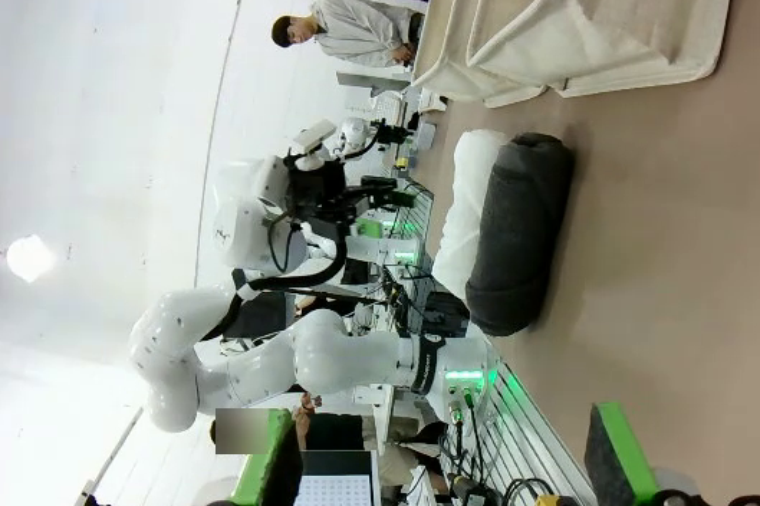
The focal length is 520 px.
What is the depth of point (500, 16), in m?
0.524
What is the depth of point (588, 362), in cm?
43.7
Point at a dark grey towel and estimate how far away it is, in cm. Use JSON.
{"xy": [532, 171], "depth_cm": 48.6}
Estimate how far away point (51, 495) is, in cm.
225.6
